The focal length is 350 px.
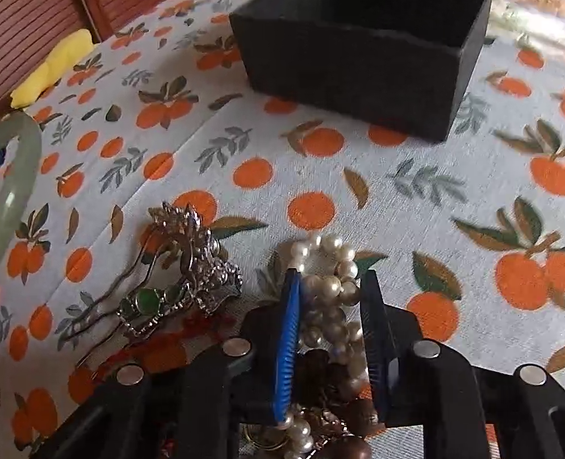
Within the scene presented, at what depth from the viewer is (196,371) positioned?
0.240 ft

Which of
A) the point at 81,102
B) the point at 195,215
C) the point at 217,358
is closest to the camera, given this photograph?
the point at 217,358

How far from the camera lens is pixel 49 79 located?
0.499 meters

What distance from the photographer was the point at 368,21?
0.230 m

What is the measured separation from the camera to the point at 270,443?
0.359 feet

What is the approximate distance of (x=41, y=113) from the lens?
0.282 meters

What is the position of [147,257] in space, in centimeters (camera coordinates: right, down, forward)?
(-6.7, 1.4, 16.4)

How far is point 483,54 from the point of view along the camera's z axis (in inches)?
7.63

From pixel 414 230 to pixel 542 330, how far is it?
0.070 metres

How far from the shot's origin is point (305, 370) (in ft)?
0.361

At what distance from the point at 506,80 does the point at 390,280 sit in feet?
0.520

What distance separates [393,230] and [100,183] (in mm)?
175

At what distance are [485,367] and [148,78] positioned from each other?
0.296 metres

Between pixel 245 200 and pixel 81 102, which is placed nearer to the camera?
pixel 245 200

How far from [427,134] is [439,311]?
89 mm

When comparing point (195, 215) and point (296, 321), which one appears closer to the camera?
point (296, 321)

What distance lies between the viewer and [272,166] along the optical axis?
0.177 m

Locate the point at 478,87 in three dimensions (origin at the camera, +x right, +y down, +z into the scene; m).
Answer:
(0.120, -0.087, 0.179)

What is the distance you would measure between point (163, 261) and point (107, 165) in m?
0.094

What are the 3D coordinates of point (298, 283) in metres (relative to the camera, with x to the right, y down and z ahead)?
(0.005, 0.018, 0.113)

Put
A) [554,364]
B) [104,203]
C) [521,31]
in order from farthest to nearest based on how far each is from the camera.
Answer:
[521,31] → [104,203] → [554,364]

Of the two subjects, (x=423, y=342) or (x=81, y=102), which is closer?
(x=423, y=342)

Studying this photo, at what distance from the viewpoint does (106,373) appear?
13.6 cm
